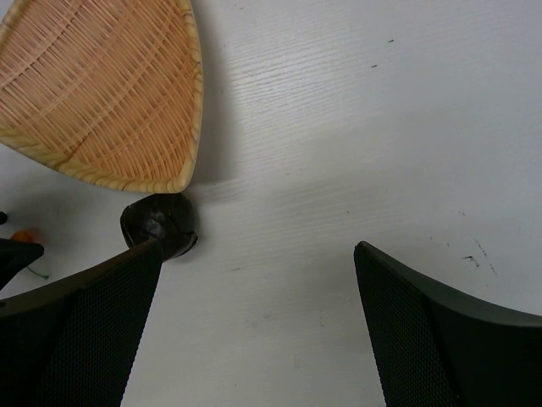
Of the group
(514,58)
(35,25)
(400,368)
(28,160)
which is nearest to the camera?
(400,368)

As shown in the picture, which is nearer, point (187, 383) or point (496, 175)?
point (496, 175)

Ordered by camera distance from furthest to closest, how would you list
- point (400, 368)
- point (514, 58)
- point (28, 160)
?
point (28, 160), point (514, 58), point (400, 368)

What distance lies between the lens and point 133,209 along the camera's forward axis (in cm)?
26.6

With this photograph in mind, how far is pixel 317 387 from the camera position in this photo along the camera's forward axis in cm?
31.1

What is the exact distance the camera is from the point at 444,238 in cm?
27.1

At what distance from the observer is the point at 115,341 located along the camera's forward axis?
0.107 metres

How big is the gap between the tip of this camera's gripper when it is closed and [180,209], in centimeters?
14.3

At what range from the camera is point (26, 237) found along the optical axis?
33.4cm

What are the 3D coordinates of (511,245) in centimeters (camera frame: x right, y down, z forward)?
(19.3, 3.0, 26.4)

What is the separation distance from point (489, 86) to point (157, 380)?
1.313ft

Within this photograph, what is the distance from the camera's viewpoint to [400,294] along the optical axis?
0.095 meters

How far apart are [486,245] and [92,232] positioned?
35.5cm

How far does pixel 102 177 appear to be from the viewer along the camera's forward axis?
270 mm

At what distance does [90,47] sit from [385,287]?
0.312m

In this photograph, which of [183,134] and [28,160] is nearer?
[183,134]

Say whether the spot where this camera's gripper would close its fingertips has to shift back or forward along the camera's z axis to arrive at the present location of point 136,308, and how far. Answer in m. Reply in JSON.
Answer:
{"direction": "back", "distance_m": 0.026}

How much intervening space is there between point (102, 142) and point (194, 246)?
0.121 metres

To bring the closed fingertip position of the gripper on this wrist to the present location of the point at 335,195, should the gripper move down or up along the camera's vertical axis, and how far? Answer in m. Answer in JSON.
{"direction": "up", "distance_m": 0.028}

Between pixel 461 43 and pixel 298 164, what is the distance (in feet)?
0.500

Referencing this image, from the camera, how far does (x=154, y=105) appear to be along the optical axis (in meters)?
0.279

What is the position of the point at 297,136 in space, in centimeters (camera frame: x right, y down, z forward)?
(2.2, -6.1, 27.8)

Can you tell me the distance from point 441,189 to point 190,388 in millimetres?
303

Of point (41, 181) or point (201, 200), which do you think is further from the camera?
point (41, 181)

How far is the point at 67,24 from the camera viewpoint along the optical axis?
0.283 m

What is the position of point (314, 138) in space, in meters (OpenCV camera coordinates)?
(0.036, -0.058, 0.276)

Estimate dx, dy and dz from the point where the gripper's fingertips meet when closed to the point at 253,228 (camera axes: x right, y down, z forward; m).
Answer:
(-0.009, 0.001, 0.147)
